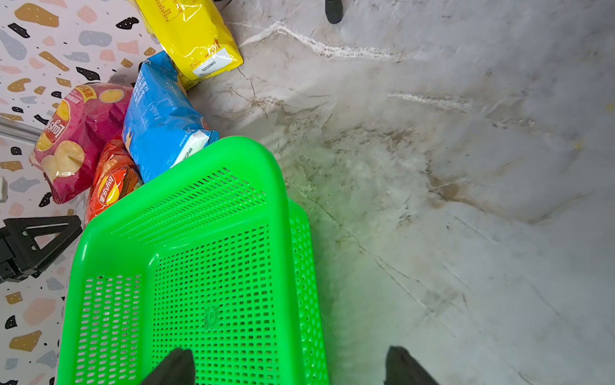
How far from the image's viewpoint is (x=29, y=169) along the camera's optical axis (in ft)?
2.229

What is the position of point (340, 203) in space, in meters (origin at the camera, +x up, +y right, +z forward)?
(-0.010, 0.030, 0.267)

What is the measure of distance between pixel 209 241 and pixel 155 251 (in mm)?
111

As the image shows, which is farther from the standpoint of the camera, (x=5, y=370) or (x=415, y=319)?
(x=5, y=370)

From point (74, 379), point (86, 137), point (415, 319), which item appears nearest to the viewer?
point (415, 319)

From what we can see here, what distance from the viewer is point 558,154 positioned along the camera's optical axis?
0.619 ft

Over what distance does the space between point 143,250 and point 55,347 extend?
52.5 cm

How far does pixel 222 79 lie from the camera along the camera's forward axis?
42.2 cm

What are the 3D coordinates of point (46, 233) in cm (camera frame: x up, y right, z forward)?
(-5.5, -37.2, 36.7)

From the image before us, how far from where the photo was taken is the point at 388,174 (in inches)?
9.75

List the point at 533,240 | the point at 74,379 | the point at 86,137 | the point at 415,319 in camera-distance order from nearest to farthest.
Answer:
the point at 533,240, the point at 415,319, the point at 74,379, the point at 86,137

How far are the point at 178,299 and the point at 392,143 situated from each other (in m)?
0.328

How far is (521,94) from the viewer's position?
20.7 cm

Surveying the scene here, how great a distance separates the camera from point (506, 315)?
0.606 feet

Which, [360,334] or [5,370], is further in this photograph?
[5,370]

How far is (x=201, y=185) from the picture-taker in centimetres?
26.3

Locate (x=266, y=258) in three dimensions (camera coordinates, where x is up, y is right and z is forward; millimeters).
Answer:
(-67, -46, 296)

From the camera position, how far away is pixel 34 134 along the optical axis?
0.687 meters

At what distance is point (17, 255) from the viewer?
12.92 inches

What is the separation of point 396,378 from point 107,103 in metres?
0.557

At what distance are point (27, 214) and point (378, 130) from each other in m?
0.873

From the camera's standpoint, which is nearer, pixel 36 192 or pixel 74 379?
pixel 74 379

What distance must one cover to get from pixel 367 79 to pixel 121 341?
447 millimetres
